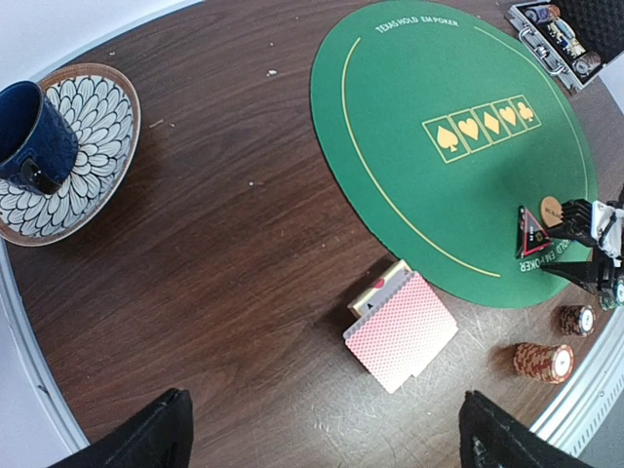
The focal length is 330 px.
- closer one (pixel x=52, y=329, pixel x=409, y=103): pixel x=52, y=329
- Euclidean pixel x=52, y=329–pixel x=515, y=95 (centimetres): 66.2
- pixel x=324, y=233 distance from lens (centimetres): 30.8
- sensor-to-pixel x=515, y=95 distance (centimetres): 40.6
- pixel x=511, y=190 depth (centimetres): 36.1
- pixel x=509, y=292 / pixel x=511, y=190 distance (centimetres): 12.8
